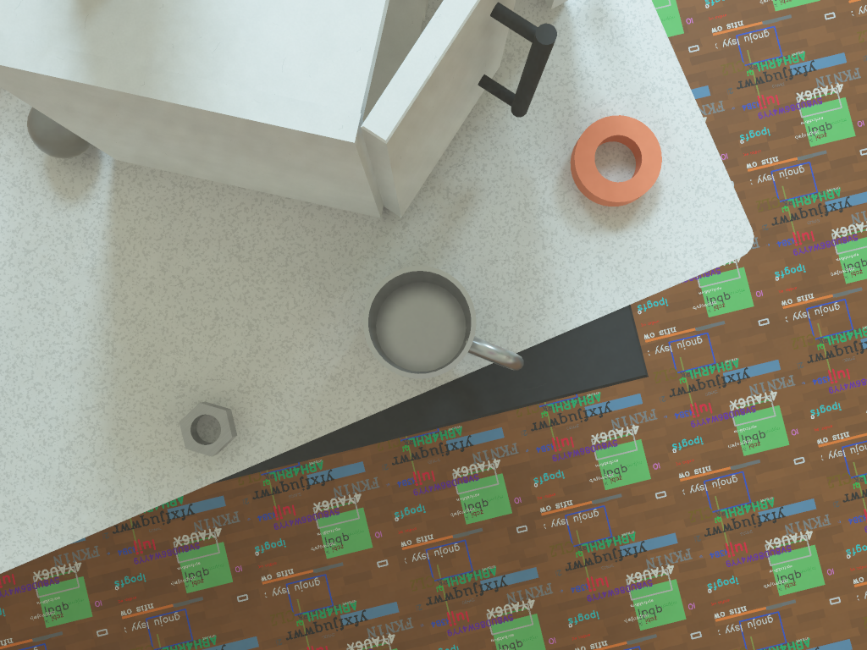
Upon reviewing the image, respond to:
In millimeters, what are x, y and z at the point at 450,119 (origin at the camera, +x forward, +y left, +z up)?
(585, -11, 127)

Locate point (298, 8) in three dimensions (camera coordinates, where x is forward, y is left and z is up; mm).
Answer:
(429, 61, 143)

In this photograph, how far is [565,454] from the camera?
52.85 inches

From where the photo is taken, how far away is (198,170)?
621mm

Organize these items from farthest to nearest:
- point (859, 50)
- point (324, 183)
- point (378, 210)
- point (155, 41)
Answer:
point (859, 50), point (378, 210), point (324, 183), point (155, 41)

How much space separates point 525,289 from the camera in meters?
0.655

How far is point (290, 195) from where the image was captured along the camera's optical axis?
64.1 cm

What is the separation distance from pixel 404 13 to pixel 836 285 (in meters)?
0.935

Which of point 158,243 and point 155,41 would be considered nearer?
point 155,41

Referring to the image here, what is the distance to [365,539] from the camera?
1.337 metres

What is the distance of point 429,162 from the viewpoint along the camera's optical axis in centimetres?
61.7

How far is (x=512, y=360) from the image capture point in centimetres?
58.2

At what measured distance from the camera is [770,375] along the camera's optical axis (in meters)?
1.347

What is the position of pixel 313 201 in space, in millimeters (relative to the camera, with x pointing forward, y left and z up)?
(649, 82, 84)

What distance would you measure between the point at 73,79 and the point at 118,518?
333 mm

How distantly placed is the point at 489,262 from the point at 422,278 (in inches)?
2.23

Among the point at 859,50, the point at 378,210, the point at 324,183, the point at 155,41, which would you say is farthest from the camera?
the point at 859,50

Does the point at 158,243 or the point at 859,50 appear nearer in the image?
the point at 158,243

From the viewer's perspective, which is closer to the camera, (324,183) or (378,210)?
(324,183)

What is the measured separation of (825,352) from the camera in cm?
134.9

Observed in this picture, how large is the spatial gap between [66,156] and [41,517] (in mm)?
246

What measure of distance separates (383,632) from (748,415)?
1.964 feet

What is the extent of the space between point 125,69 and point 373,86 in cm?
24.4
